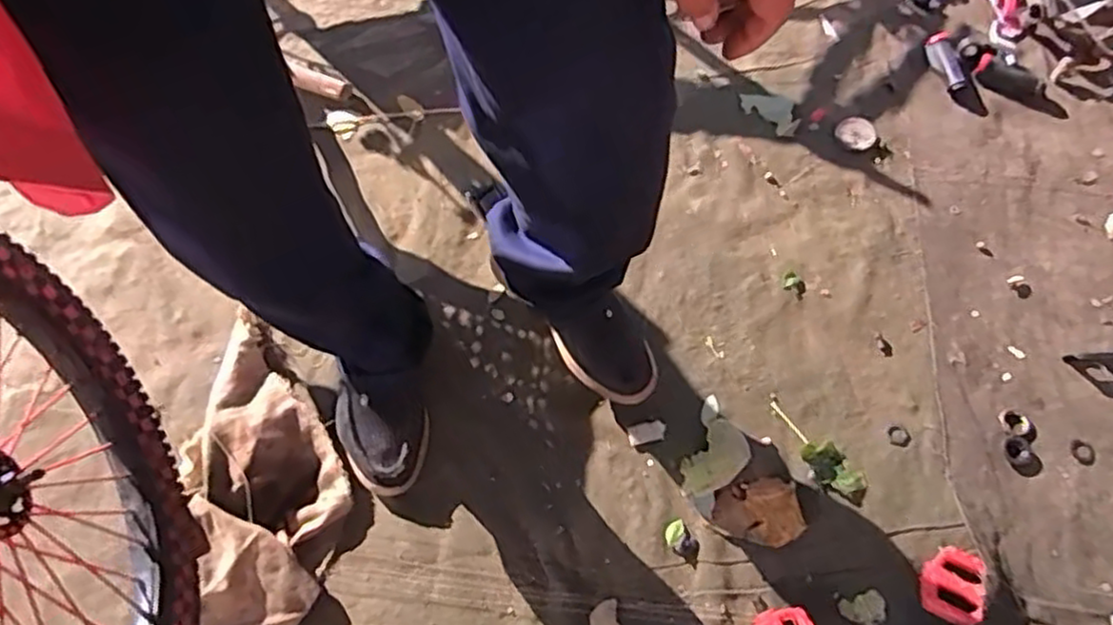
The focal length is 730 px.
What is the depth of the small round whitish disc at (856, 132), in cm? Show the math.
Edges: (834, 134), (877, 134)
Actual size ≈ 6.5 cm
Size in the image = 877 - 834 = 43 px
Depth = focal length × actual size / size in the image = 730 × 6.5 / 43 = 110.3 cm
